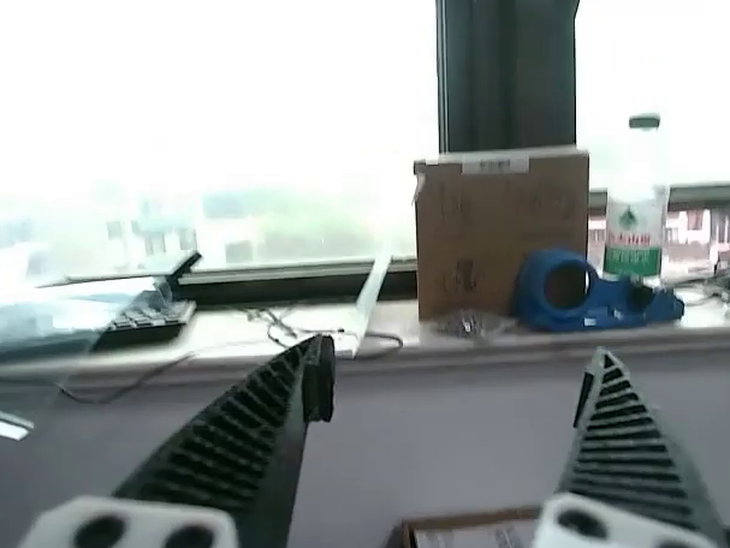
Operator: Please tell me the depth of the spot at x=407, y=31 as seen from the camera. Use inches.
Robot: 32.7 inches
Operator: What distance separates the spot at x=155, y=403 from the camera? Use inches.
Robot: 22.5 inches
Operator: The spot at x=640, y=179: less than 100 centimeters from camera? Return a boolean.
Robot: True
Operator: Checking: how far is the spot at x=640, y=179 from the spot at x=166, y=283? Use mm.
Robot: 633 millimeters
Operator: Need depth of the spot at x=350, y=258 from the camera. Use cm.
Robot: 86.4 centimeters
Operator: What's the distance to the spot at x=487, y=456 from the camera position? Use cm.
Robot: 60.5 centimeters
